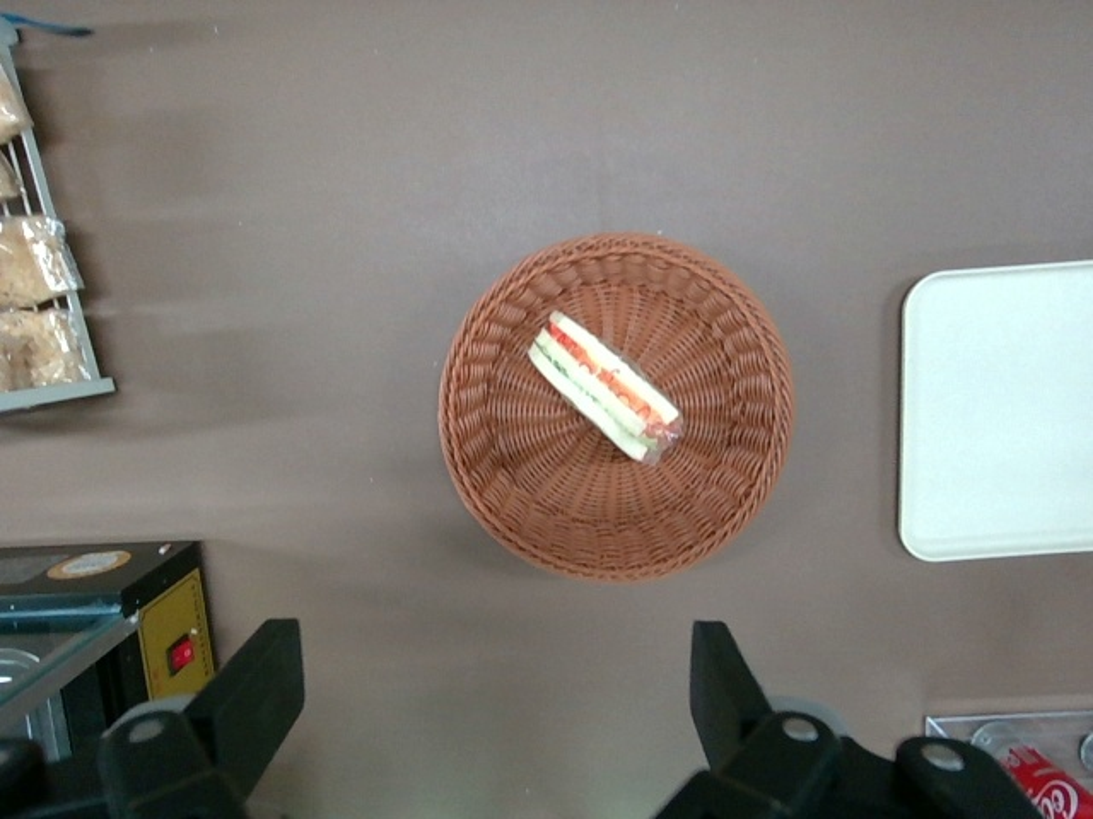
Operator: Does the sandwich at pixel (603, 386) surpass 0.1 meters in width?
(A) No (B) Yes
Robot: (A)
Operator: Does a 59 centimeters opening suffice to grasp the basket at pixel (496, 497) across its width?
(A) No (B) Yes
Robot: (B)
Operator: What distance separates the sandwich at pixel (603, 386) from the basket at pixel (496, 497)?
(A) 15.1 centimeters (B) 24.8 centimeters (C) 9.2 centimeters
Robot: (A)
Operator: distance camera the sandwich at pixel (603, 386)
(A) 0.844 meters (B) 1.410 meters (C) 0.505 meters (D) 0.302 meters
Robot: (C)
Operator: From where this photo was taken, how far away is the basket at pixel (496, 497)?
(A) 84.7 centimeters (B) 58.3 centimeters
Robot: (B)
